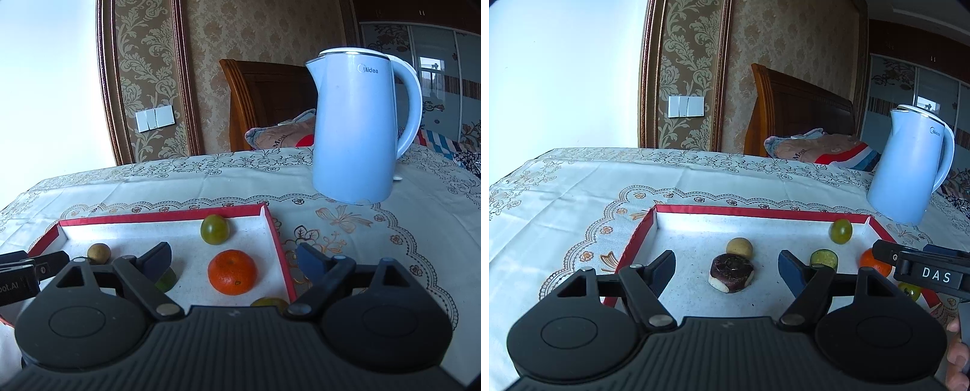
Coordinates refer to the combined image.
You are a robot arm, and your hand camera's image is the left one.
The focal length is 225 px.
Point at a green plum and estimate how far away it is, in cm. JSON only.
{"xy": [213, 229], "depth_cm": 24.7}
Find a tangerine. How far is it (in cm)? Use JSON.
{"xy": [232, 271], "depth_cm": 18.1}
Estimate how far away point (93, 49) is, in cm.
65.2
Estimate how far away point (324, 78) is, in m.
0.285
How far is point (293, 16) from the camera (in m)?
1.371
